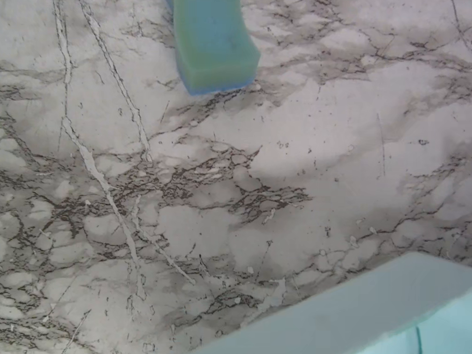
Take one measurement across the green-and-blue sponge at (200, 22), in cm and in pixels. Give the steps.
True size ~ 5.8 cm
Opposite edges: (173, 28), (242, 13)
Size in the image = sqrt((242 - 173)**2 + (28 - 13)**2) = 71 px
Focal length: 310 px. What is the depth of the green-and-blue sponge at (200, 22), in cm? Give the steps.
Depth = focal length * true size / size in the image = 310 * 5.8 / 71 = 25.3 cm
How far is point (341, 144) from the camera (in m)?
0.268
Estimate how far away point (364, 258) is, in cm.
24.8
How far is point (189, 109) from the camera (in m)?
0.271
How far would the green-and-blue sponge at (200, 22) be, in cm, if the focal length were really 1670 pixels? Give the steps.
Depth = focal length * true size / size in the image = 1670 * 5.8 / 71 = 136.4 cm
